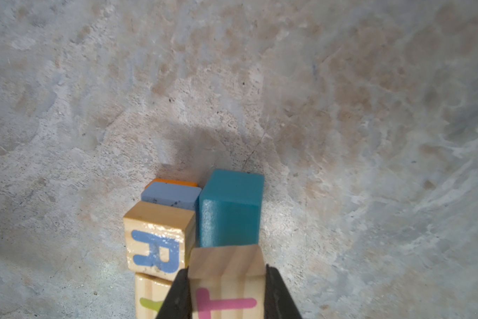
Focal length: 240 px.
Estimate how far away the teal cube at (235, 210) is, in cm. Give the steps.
Actual size: about 2.9 cm
Edge pixels: (198, 207), (260, 212)
Size in the image = sqrt((260 - 198)^2 + (212 - 207)^2) = 62 px
Depth = focal length * actual size / size in the image = 240 * 2.9 / 62 = 11.2 cm
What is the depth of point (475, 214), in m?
0.12
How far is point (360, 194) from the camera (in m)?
0.13
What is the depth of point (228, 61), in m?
0.12
